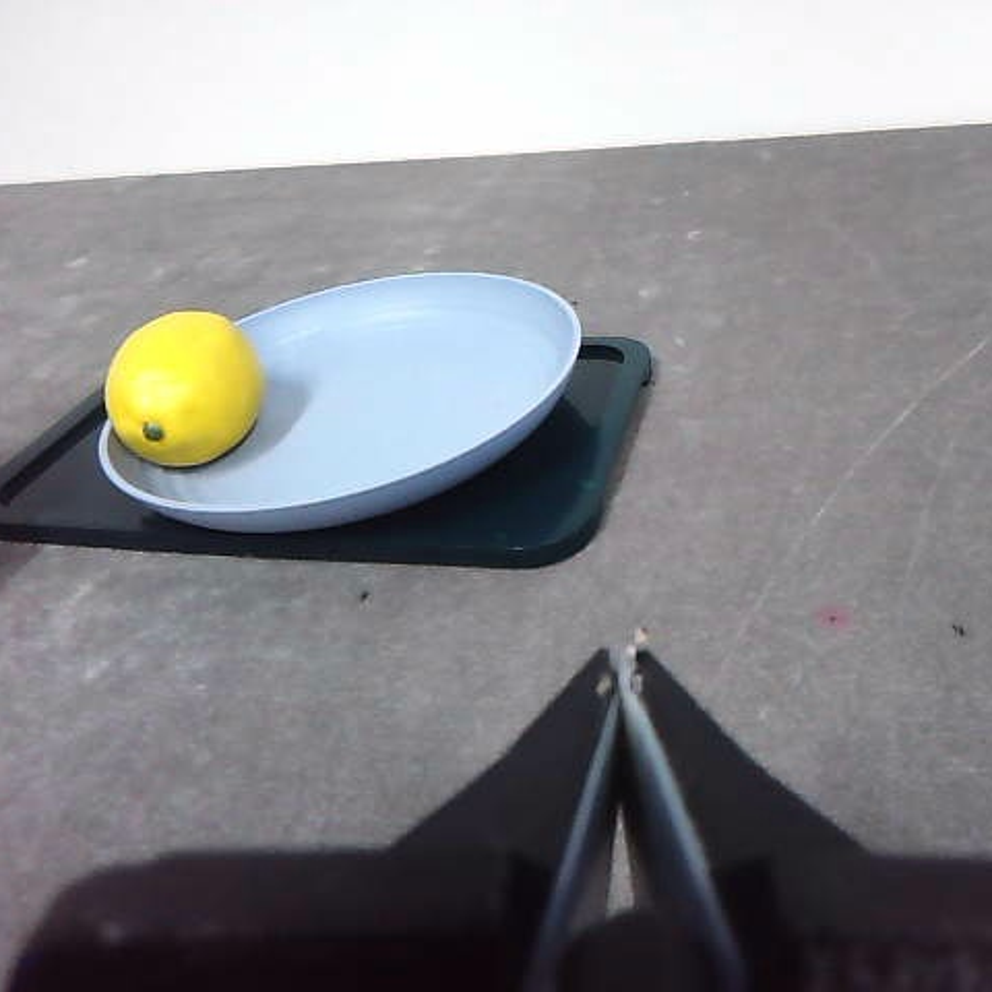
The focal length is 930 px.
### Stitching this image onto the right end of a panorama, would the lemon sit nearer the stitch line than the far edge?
Yes

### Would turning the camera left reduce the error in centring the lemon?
Yes

